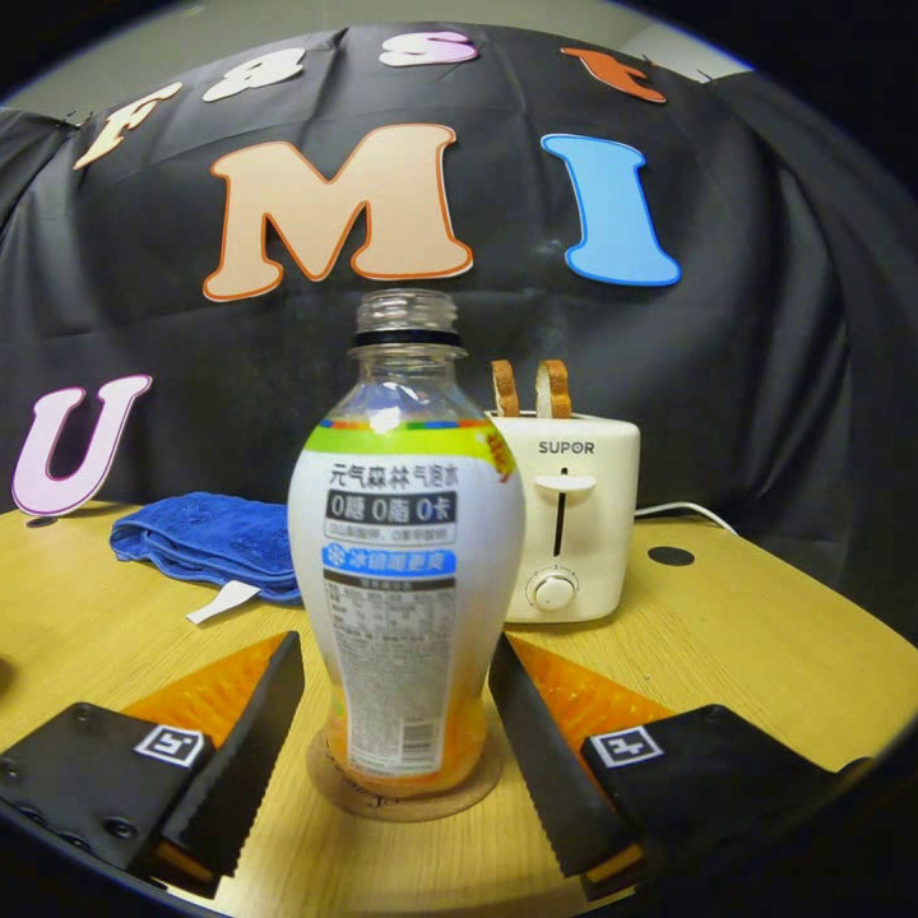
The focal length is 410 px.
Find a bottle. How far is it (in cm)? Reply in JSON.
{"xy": [407, 492], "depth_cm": 8.5}
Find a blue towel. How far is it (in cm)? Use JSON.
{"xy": [214, 537], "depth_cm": 39.6}
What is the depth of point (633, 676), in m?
0.203
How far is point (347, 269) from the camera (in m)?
0.493
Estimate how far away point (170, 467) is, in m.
0.627
